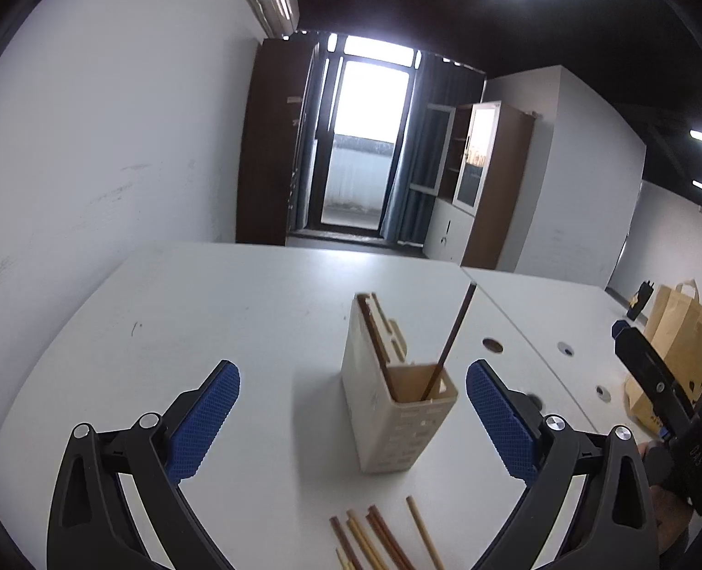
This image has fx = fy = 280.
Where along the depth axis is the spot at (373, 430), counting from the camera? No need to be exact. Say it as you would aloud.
twenty-seven centimetres
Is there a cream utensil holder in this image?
yes
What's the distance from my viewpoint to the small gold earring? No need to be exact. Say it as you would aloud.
not in view
